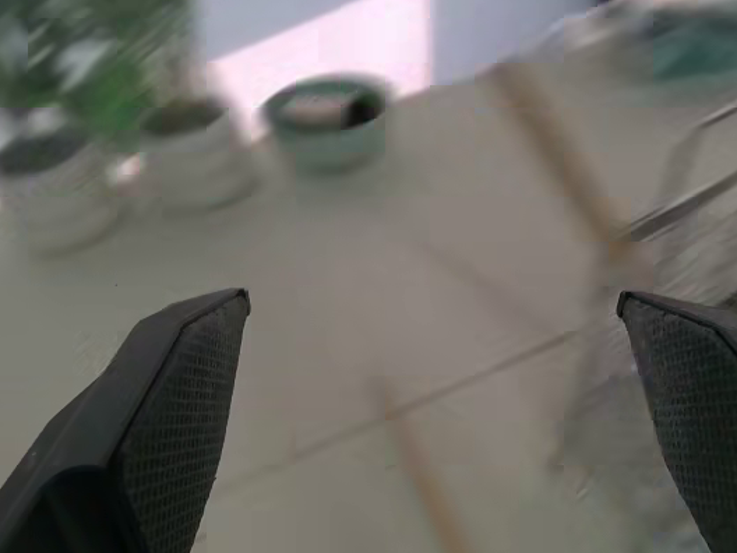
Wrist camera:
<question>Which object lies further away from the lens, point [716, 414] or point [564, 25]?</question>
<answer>Point [564, 25]</answer>
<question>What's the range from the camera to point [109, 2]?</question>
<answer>436 millimetres</answer>
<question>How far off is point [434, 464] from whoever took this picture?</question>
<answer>303 millimetres</answer>
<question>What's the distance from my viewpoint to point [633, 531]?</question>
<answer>263 millimetres</answer>
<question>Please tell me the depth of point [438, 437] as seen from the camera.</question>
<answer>316 millimetres</answer>
